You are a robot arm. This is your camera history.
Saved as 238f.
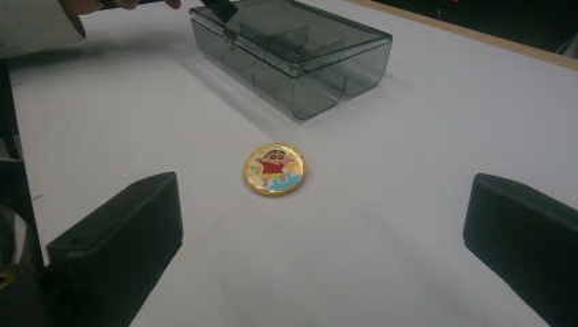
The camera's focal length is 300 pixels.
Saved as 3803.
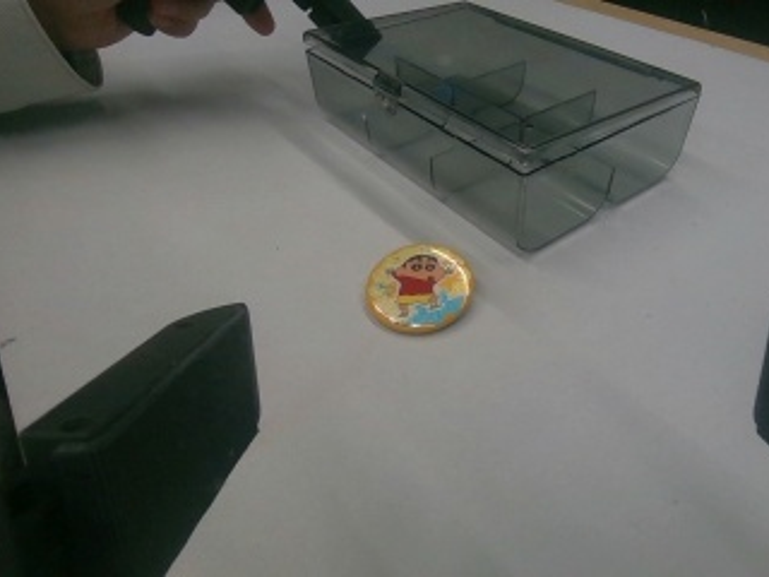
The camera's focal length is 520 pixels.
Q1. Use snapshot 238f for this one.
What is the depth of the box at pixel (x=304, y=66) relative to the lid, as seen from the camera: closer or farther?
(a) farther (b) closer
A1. (b)

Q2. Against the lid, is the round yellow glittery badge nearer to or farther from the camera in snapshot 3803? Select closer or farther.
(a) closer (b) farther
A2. (a)

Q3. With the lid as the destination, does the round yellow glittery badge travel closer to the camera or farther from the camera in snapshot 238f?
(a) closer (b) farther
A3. (b)

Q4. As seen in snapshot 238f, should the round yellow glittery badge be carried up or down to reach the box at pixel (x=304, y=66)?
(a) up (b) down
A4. (a)

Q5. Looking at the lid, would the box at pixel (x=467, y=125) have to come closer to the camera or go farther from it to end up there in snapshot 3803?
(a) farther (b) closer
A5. (a)

